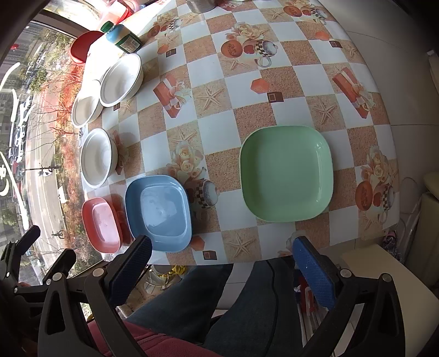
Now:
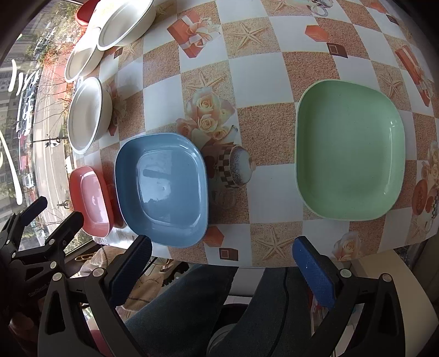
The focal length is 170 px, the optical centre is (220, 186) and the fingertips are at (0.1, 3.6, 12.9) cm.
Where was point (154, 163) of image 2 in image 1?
[153, 195]
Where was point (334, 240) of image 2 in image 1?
[285, 238]
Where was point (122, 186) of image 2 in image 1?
[130, 212]
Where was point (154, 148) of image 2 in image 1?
[152, 185]
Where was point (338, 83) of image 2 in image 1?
[271, 127]
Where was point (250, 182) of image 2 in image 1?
[217, 203]
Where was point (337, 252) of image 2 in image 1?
[290, 247]
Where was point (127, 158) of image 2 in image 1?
[133, 192]
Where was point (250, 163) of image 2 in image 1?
[216, 191]
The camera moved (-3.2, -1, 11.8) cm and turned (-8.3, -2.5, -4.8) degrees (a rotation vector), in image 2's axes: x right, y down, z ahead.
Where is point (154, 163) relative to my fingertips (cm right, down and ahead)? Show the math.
In image 1: (153, 195)
Lens distortion: small
Without the rotation = (153, 195) rotated by (8.3, 2.5, 4.8) degrees = (162, 165)
Parallax in x = 162 - 154 = 8 px, too small to triangulate
Depth by eye: about 25.3 cm
Right of the camera: about -10.4 cm
Down from the camera: about -3.7 cm
From the fingertips = (right, down, depth) - fingertips = (-10.4, -3.7, 25.3) - (0.1, 3.6, 12.9) = (-10.5, -7.3, 12.4) cm
Between the fingers? no
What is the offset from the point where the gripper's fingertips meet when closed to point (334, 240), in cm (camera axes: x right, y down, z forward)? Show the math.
In image 1: (285, 238)
Lens distortion: too large to triangulate
Depth by eye: about 20.2 cm
Right of the camera: about 17.1 cm
Down from the camera: about 8.2 cm
From the fingertips = (right, down, depth) - fingertips = (17.1, 8.2, 20.2) - (0.1, 3.6, 12.9) = (17.0, 4.6, 7.3) cm
Between the fingers? no
